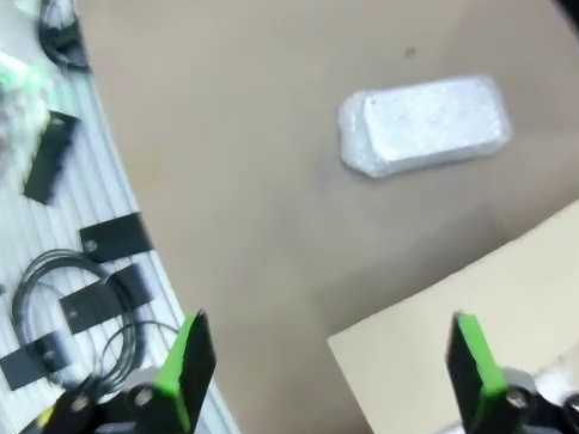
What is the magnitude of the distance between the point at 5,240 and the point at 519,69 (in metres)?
0.83

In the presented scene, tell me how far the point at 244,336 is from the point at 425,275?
20.1 cm

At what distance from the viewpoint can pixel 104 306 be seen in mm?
596

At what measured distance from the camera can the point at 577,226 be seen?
1.019 feet

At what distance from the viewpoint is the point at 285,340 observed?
17.49 inches

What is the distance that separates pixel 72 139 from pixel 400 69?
52.0 cm

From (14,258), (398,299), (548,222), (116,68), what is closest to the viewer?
(548,222)

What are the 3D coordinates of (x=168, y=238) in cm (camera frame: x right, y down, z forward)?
(-13.4, 2.4, 46.5)

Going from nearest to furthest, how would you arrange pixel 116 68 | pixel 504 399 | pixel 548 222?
pixel 504 399 → pixel 548 222 → pixel 116 68

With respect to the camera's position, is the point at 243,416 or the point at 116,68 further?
the point at 116,68

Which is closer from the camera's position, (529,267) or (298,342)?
(529,267)

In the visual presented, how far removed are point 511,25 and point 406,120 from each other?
0.744 feet

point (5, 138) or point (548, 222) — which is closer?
point (548, 222)

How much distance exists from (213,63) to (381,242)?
27.9cm

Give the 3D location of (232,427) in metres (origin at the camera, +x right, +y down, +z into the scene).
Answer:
(-0.084, 0.304, 0.573)

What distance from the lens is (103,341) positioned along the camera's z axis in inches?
23.59

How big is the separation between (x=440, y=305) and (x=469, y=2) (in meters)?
0.38

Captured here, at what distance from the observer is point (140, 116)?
48.3 centimetres

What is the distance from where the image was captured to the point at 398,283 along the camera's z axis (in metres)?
0.44

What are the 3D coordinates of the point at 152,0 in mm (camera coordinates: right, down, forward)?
(-182, -281, 499)

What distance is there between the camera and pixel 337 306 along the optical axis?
44.3 centimetres

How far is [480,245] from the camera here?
0.44 m

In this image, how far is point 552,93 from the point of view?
0.45m
